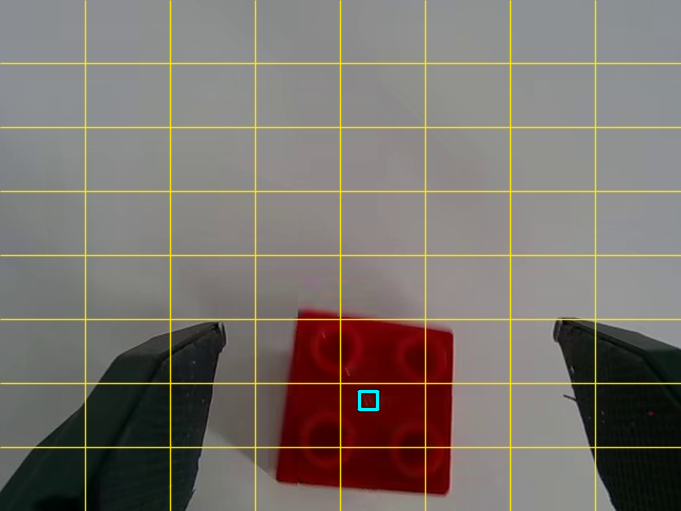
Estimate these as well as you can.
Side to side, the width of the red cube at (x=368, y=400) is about 3 cm.
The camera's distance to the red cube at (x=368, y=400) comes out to 9 cm.
